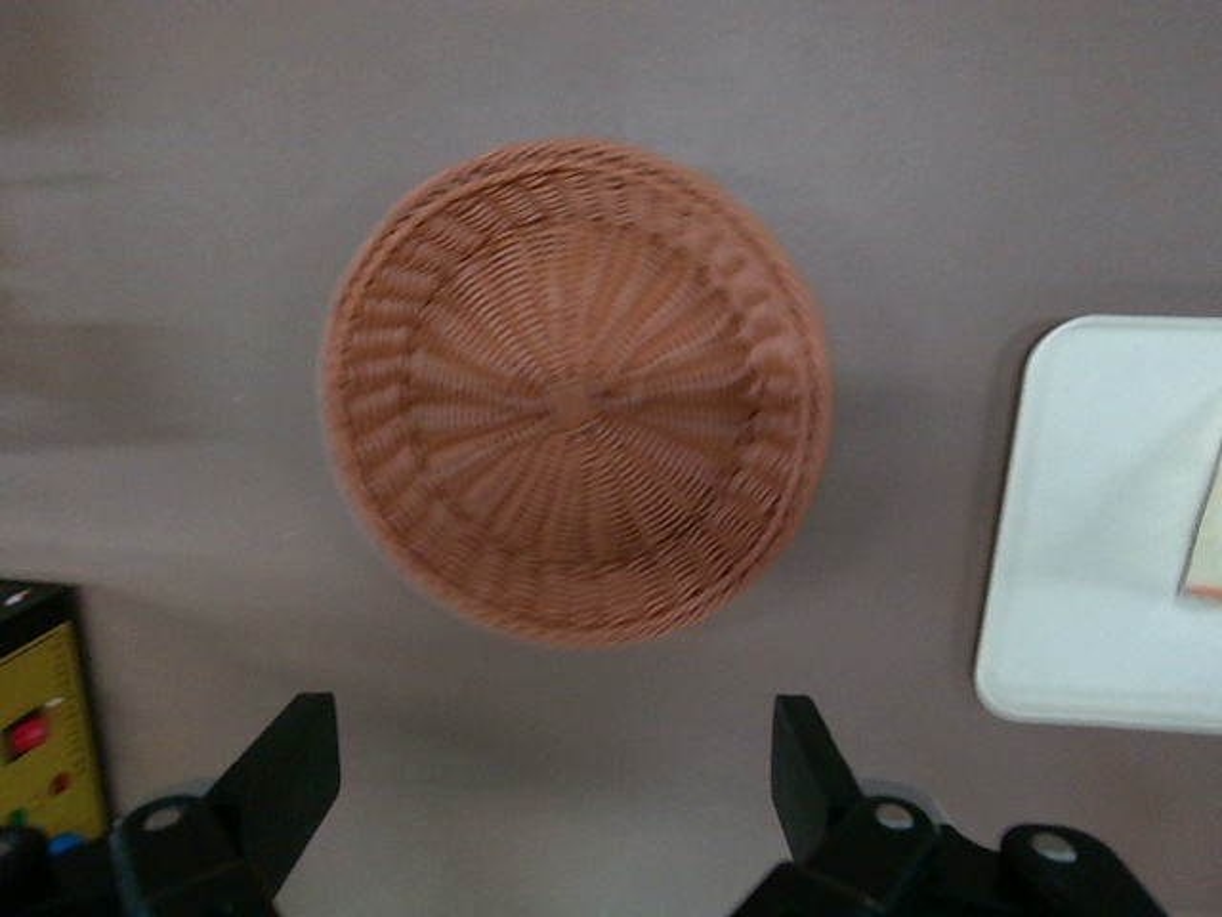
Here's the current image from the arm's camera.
- the basket width across: 28.9 cm.
- sensor-to-basket distance: 46.6 cm.
